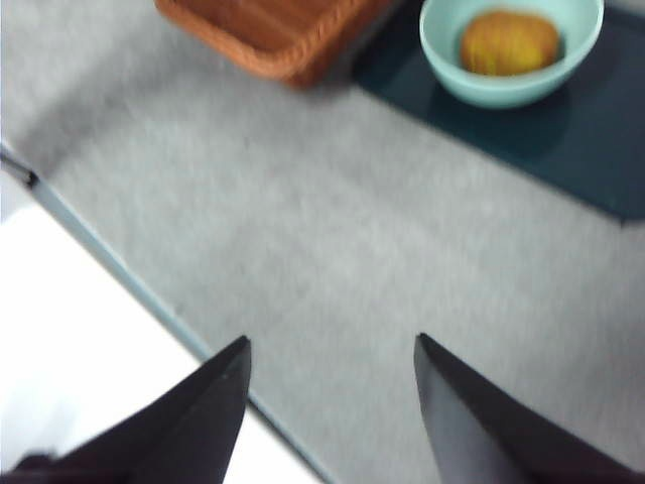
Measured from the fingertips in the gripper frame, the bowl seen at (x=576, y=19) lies 0.175 meters to the right, 0.102 meters up and 0.255 meters forward.
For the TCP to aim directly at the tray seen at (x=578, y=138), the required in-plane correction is 0.179 meters to the right and 0.022 meters up.
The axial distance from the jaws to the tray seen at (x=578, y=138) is 0.229 meters.
